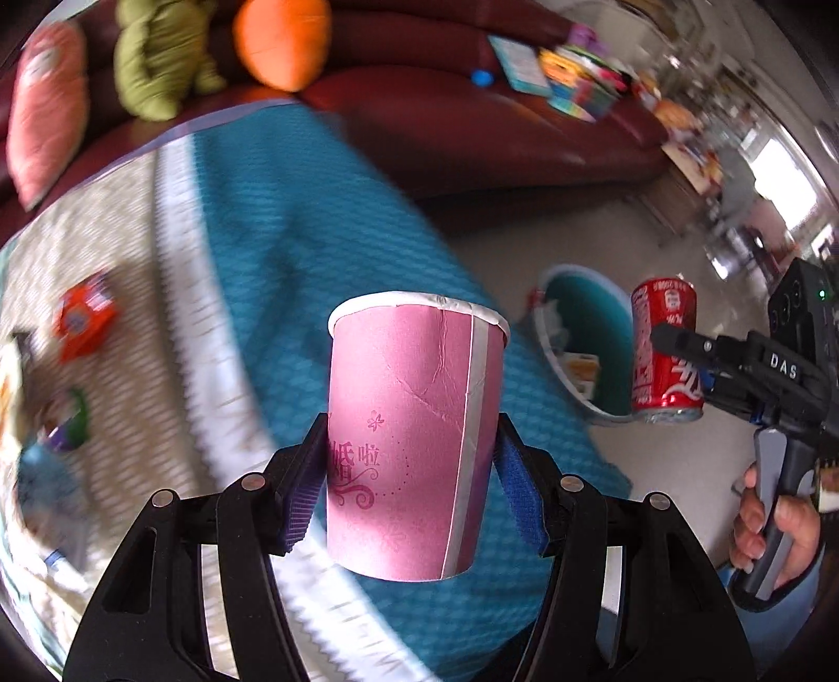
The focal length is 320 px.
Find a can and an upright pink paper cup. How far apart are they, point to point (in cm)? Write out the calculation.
Can: pixel (665, 351), depth ~ 14.2 cm
Upright pink paper cup: pixel (413, 435), depth ~ 8.5 cm
Offset in the image plane ~ 14.4 cm
Depth offset = 14.2 - 8.5 = 5.7 cm
Total distance = sqrt(offset in the image plane**2 + depth offset**2) = sqrt(14.4**2 + 5.7**2) = 15.5 cm
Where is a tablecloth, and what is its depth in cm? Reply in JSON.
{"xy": [294, 246], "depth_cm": 24.6}
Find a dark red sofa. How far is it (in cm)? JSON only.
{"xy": [472, 115], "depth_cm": 59.7}
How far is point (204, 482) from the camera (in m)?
0.155
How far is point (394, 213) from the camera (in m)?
0.286
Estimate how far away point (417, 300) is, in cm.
9.3
